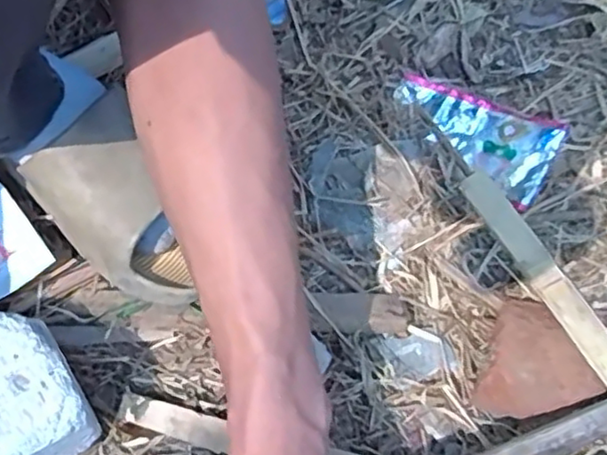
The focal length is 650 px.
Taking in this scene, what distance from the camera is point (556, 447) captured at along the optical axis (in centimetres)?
38.7

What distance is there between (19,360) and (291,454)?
0.560ft

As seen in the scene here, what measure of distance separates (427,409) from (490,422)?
40 mm

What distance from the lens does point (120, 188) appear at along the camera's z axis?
16.49 inches

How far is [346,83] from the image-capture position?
55.1 centimetres

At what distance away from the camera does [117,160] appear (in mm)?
418

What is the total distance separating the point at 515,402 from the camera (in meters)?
0.417

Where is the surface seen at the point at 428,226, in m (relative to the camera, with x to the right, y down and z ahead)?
(0.089, 0.002, 0.503)

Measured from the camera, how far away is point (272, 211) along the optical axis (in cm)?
31.7

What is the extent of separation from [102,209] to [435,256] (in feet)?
0.789

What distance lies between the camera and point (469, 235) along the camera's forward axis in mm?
505

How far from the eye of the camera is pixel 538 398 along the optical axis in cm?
41.5

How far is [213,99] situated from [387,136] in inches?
9.49

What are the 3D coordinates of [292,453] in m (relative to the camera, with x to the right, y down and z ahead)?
(-0.006, 0.109, 0.307)

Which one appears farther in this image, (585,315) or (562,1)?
(562,1)

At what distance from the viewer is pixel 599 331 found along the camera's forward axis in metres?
0.433

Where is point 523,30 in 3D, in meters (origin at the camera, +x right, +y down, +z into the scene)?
(0.173, -0.157, 0.577)

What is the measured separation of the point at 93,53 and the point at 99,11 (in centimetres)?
5.4

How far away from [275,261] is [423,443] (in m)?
0.203
